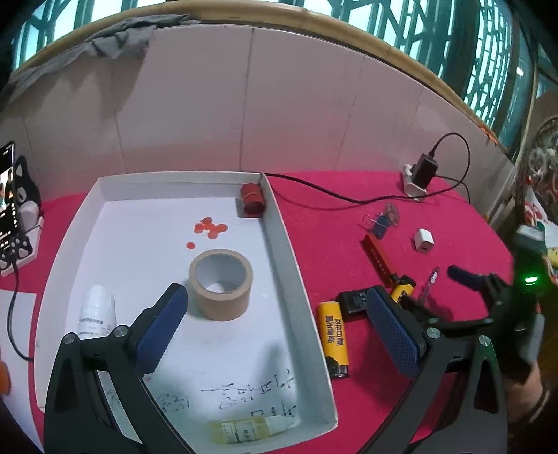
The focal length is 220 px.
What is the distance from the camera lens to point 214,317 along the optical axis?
0.563 feet

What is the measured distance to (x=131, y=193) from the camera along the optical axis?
0.26 m

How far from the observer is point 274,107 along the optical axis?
29.4 centimetres

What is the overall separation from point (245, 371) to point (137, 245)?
0.597ft

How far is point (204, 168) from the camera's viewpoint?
0.33 meters

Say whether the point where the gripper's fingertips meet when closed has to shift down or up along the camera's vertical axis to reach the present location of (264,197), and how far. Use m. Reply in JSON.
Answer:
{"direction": "up", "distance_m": 0.077}

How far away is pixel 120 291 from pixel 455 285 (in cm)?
45.1

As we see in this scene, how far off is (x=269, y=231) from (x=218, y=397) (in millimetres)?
189

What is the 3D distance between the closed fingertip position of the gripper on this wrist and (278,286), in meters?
0.09

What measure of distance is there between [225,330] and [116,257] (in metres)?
0.15

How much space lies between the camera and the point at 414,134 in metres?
0.41

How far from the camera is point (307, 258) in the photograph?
0.824ft

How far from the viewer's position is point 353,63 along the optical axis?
26.5 cm

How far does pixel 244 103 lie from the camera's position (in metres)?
0.28

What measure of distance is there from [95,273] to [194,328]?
0.445ft

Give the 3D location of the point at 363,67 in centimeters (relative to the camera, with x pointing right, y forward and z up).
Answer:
(15.4, 27.4, 28.2)

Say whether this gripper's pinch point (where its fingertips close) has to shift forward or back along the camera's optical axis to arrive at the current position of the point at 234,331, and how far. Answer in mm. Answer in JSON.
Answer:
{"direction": "forward", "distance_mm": 44}

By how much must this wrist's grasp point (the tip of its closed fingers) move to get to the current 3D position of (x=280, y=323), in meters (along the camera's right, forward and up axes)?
(0.004, 0.057, -0.054)

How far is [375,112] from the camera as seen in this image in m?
0.35

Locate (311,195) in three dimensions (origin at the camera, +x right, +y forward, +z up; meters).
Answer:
(0.059, 0.343, 0.054)

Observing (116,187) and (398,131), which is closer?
(116,187)

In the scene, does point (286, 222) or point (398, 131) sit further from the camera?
point (398, 131)

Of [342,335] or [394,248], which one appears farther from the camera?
[394,248]

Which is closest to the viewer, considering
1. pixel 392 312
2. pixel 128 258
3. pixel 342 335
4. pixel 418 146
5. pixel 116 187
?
pixel 392 312

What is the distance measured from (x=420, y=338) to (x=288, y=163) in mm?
355

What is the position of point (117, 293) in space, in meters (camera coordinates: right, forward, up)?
(-0.162, 0.169, -0.066)

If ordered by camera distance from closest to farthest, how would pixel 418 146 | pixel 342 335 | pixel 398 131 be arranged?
1. pixel 342 335
2. pixel 398 131
3. pixel 418 146
